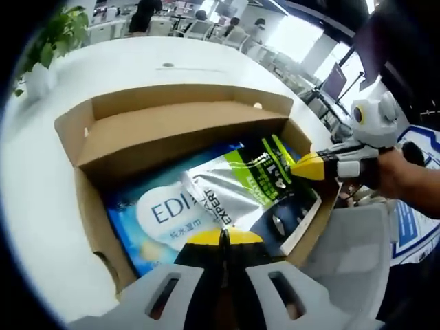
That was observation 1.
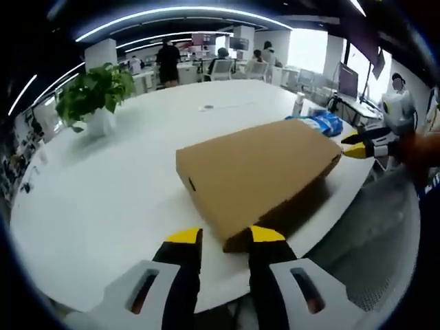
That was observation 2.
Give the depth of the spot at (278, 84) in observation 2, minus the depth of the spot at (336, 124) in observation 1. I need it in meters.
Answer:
2.097 m
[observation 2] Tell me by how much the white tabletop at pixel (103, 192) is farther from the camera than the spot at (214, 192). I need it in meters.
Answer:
Approximately 0.088 m
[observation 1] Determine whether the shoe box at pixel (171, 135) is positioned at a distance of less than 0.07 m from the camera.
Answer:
No
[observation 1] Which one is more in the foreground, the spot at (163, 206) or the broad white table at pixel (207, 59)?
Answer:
The spot at (163, 206)
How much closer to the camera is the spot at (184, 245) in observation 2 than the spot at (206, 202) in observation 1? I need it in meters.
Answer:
0.048 m
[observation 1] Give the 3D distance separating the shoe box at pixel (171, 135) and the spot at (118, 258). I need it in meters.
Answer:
Approximately 0.114 m
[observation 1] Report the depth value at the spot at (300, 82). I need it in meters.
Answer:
Approximately 1.934 m
